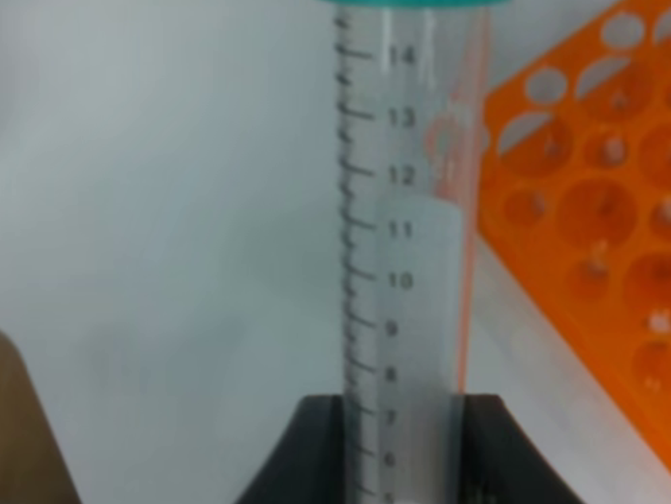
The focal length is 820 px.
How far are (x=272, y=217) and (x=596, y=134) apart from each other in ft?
0.526

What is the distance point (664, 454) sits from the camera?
11.91 inches

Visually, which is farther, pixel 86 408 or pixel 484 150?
pixel 86 408

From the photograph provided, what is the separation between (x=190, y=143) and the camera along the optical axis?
42.7 cm

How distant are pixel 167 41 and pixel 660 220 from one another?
11.14 inches

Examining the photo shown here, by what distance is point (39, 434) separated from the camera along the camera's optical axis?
1317 mm

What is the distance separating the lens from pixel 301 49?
1.401ft

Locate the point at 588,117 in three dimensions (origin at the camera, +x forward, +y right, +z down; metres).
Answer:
(0.310, 0.096, -0.051)

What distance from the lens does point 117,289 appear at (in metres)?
0.410

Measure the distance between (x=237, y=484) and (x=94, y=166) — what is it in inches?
7.34

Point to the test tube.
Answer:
(407,162)

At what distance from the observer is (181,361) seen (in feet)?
1.268

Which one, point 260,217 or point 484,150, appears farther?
point 260,217

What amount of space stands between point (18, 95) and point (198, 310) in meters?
0.179

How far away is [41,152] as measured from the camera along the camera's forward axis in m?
0.453

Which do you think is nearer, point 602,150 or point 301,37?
point 602,150

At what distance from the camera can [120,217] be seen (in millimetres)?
424

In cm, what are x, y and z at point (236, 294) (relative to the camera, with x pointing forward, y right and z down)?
(39.0, -4.7, 2.0)

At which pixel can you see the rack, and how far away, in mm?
(655, 285), 285 mm
